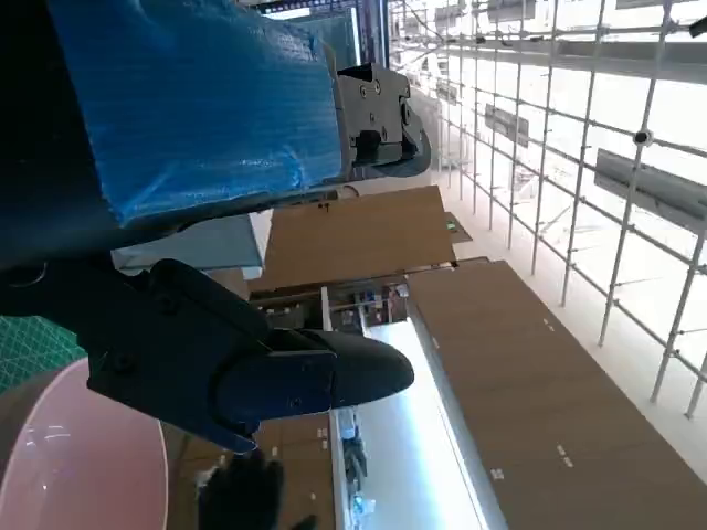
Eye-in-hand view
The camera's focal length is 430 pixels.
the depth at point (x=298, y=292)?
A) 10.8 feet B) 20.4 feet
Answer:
A
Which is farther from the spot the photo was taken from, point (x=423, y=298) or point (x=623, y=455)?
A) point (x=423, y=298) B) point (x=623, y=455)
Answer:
A
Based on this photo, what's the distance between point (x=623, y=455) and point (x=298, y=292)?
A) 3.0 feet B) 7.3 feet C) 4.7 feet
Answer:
B
